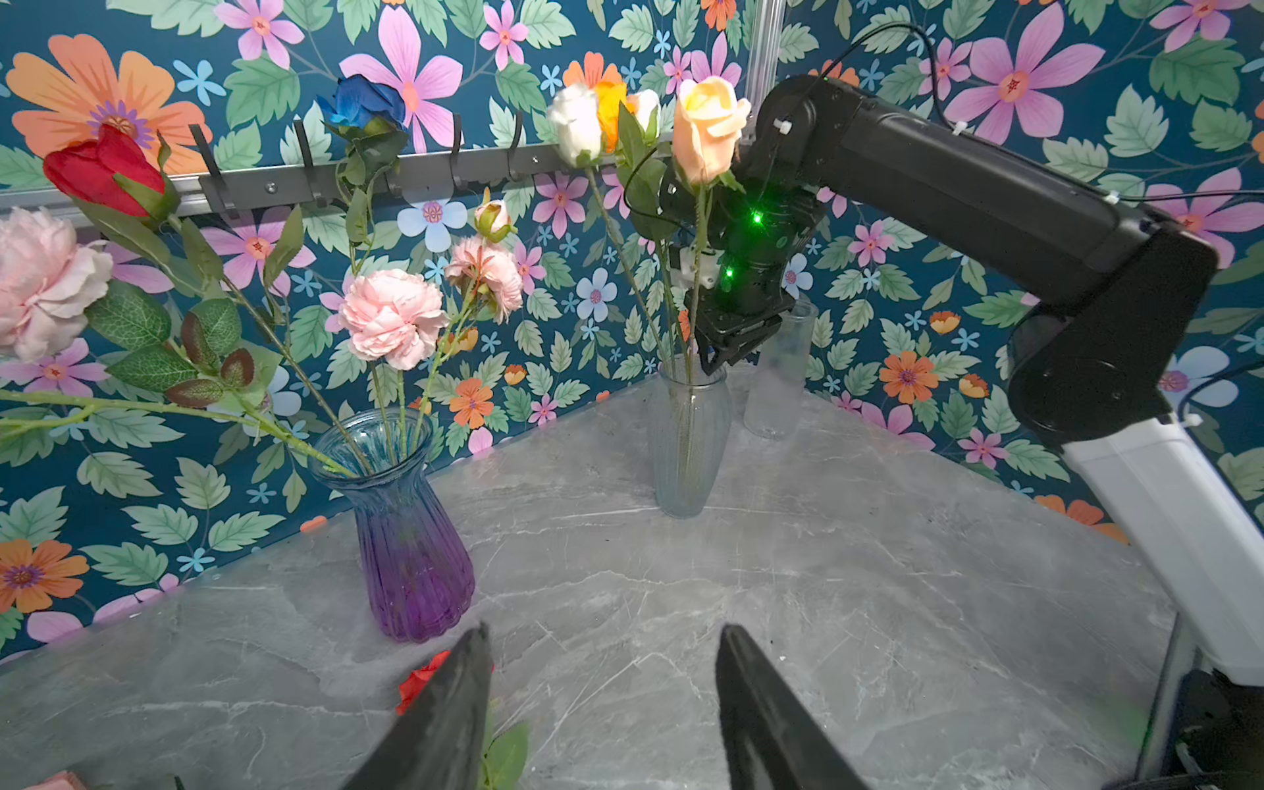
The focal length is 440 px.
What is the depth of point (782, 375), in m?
0.68
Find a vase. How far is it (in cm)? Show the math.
Pixel: (415, 557)
Opposite edges: (356, 414), (448, 629)
Apparent size = sqrt((448 - 356)^2 + (629 - 414)^2) = 234 px
Actual size ≈ 22.9 cm
Distance from the camera = focal length * actual size / apparent size = 440 * 22.9 / 234 = 43.1 cm
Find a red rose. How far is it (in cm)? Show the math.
Pixel: (85, 166)
Opposite edges: (88, 201), (128, 135)
Apparent size = sqrt((128 - 88)^2 + (201 - 135)^2) = 77 px
Actual size ≈ 5.3 cm
Distance from the camera = focal length * actual size / apparent size = 440 * 5.3 / 77 = 30.3 cm
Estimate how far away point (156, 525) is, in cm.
51.1
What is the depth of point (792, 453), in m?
0.70
